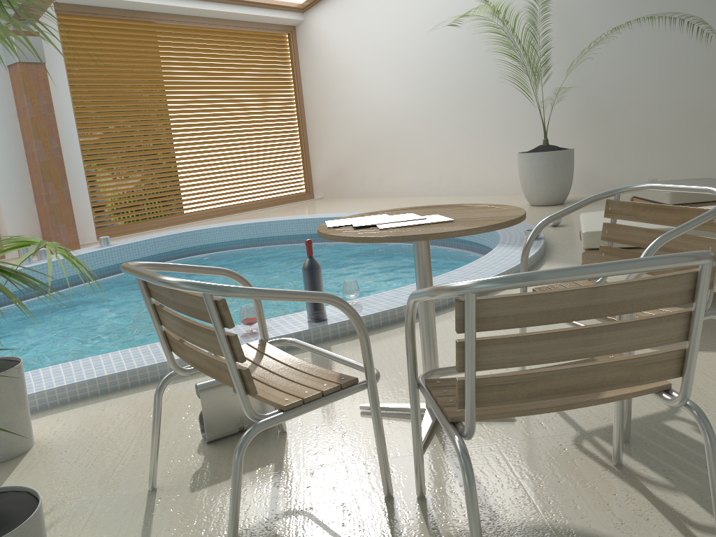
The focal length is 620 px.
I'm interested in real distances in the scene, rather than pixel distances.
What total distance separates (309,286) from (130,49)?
698 centimetres

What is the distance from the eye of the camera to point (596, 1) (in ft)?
24.8

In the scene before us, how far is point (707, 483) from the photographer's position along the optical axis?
1.68 metres

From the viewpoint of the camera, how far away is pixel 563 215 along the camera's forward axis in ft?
7.93

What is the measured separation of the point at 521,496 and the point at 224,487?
0.88 meters

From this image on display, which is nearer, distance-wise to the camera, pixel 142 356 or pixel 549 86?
pixel 142 356

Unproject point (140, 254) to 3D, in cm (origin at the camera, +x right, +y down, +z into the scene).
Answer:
(-256, -16, 731)

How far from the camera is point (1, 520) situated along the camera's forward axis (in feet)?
4.07

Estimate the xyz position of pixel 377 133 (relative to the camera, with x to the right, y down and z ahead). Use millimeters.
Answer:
(325, -2209, 10124)

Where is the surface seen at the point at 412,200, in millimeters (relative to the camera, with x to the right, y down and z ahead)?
(840, -1043, 9484)

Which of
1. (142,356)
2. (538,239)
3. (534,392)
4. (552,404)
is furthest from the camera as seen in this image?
(538,239)

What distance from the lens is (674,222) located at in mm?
2144

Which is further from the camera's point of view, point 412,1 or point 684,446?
point 412,1

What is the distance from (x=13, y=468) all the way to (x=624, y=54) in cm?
767

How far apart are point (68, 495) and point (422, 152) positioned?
27.3 ft

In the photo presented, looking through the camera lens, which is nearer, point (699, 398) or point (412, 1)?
point (699, 398)

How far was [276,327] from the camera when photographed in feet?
10.6

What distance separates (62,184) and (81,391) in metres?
5.41

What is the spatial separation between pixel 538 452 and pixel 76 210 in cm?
731

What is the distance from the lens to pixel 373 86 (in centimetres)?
998

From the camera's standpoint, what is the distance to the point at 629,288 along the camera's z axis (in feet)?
4.11

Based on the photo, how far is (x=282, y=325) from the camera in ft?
10.7

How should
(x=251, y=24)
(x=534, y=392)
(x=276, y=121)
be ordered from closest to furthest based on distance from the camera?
(x=534, y=392) < (x=251, y=24) < (x=276, y=121)
